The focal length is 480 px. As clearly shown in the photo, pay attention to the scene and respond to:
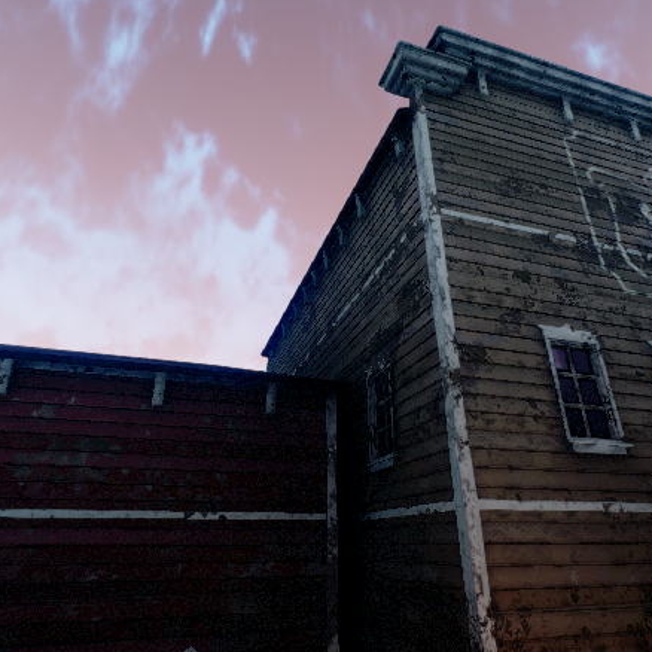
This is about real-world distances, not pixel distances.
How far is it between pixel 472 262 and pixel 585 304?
1929mm

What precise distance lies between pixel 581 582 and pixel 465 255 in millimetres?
4159

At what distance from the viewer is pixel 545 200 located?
782 cm

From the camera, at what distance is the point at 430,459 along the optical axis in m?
6.06

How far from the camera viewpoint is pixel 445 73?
8.00m

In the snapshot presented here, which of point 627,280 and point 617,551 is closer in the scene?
point 617,551

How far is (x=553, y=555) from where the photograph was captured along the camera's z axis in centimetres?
535

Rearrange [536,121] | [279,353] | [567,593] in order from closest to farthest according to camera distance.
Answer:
[567,593] < [536,121] < [279,353]

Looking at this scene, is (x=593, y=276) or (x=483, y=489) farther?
(x=593, y=276)

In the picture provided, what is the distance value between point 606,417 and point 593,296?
187 centimetres

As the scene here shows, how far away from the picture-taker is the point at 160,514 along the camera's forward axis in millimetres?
6921

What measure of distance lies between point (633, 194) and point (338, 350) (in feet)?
20.8

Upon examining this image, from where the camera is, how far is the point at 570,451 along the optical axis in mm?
5966

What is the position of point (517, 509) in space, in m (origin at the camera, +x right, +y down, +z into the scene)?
(2.15, 2.05, 5.43)

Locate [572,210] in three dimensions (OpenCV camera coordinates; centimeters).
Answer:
(415, -196, 792)

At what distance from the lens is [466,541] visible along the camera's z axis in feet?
16.8

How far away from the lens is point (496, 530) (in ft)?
17.3

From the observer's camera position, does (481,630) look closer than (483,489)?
Yes

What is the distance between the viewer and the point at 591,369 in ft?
22.2

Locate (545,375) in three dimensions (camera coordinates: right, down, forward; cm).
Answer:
(292, 65, 633)

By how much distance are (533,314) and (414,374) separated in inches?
74.2

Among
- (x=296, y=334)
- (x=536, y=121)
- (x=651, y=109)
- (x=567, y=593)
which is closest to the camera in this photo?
(x=567, y=593)

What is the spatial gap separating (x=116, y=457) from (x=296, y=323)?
7741mm
